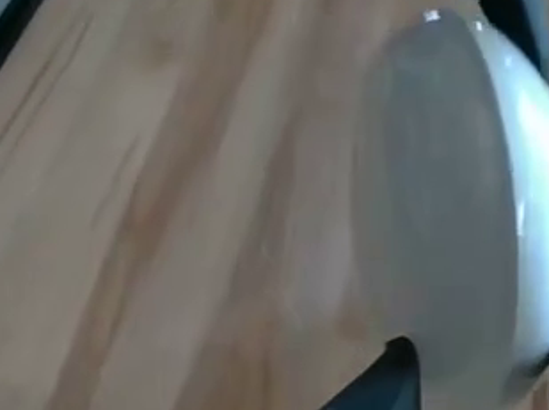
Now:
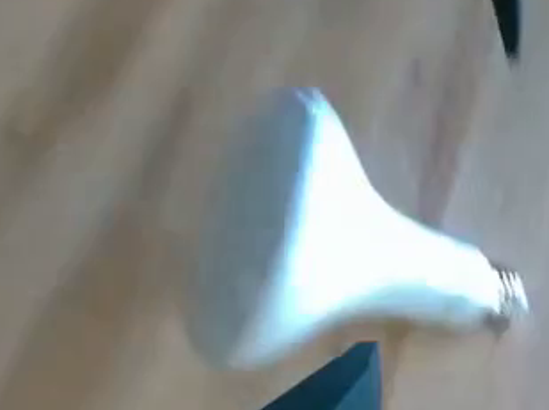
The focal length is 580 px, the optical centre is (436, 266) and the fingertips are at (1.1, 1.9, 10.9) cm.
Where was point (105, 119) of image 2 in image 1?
[213, 185]
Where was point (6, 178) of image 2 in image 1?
[127, 271]
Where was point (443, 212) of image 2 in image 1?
out of view
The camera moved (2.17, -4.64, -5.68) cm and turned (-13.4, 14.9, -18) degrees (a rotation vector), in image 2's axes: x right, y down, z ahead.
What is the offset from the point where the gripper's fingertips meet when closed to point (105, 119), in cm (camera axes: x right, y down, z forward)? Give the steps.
Same point in image 1: (213, 185)
Lens distortion: small
Without the rotation = (213, 185) rotated by (13.4, -14.9, 18) degrees = (60, -94)
Shift in y = -94 - 119 = -213 px
Pixels from centre = -94 - 266 = -360 px
Depth = (focal length * move down - pixels from centre * move ahead) / shift = (580 * (-4.64) - (-360) * (-5.68)) / (-213) = (-2691.2 - 2044.8) / (-213) = -4736 / (-213) = 22.2 cm
Right of the camera = (x - centre x) * depth / focal length = (105 - 436) * 22.2 / 580 = -12.7 cm
Down from the camera = (y - centre y) * depth / focal length = (119 - 266) * 22.2 / 580 = -5.6 cm
From the fingertips = (right, down, depth) - fingertips = (-12.7, -5.6, 22.2) - (1.1, 1.9, 10.9) = (-13.8, -7.5, 11.3) cm
Between the fingers? no
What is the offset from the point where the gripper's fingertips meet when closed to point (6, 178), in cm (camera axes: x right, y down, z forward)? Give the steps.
Same point in image 1: (127, 271)
Lens distortion: small
Without the rotation = (127, 271) rotated by (13.4, -14.9, 18) degrees = (-84, -30)
Shift in y = -30 - 178 = -208 px
Pixels from centre = -30 - 266 = -296 px
Depth = (focal length * move down - pixels from centre * move ahead) / shift = (580 * (-4.64) - (-296) * (-5.68)) / (-208) = (-2691.2 - 1681.28) / (-208) = -4372.48 / (-208) = 21.0 cm
Right of the camera ≈ -15.8 cm
Down from the camera ≈ -3.3 cm
From the fingertips = (right, down, depth) - fingertips = (-15.8, -3.3, 21.0) - (1.1, 1.9, 10.9) = (-16.9, -5.2, 10.1) cm
Between the fingers? no
